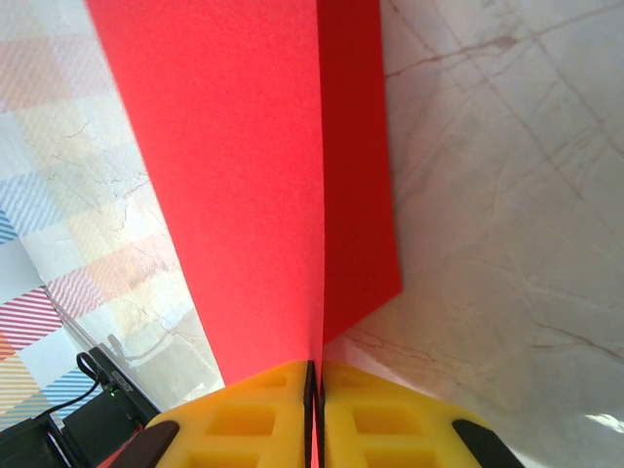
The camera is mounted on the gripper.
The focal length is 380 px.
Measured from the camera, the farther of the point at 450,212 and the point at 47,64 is the point at 47,64.
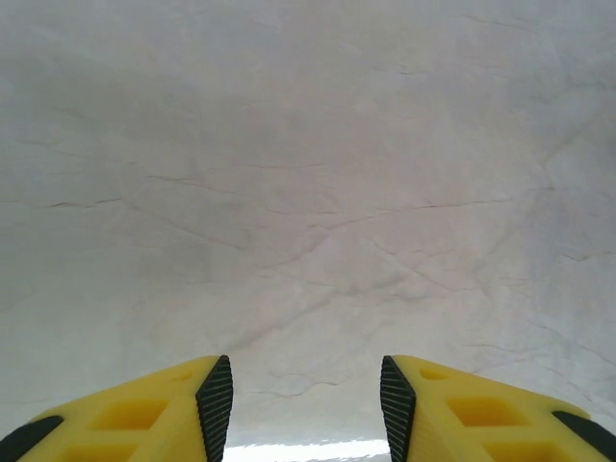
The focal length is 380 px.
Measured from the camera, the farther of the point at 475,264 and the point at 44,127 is the point at 475,264.
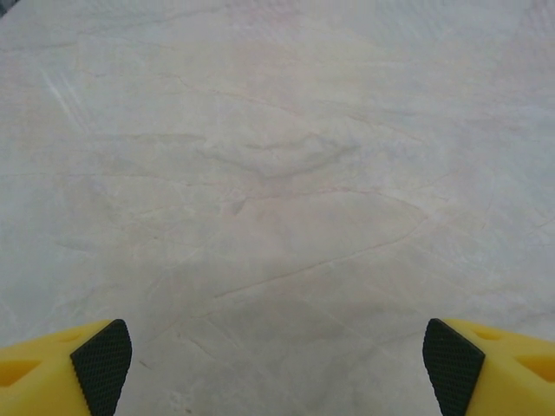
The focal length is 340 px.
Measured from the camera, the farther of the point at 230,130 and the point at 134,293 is the point at 230,130.
